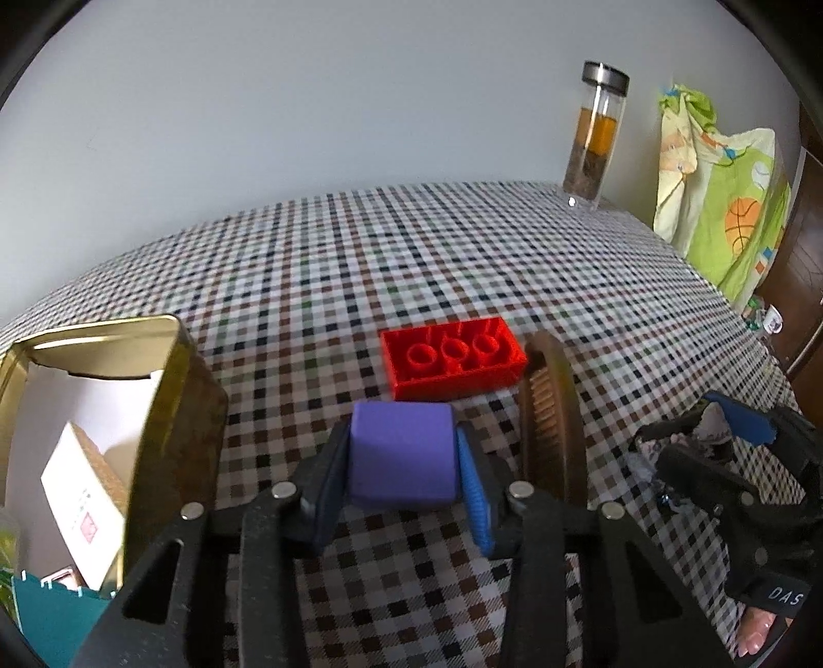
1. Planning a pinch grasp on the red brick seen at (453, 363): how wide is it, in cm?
I'd say 3.7 cm.
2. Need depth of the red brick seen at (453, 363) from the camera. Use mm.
137 mm.
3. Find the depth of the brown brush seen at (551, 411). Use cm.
It's roughly 12.2 cm from the lens.
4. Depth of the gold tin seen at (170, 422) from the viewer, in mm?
That's 85 mm.
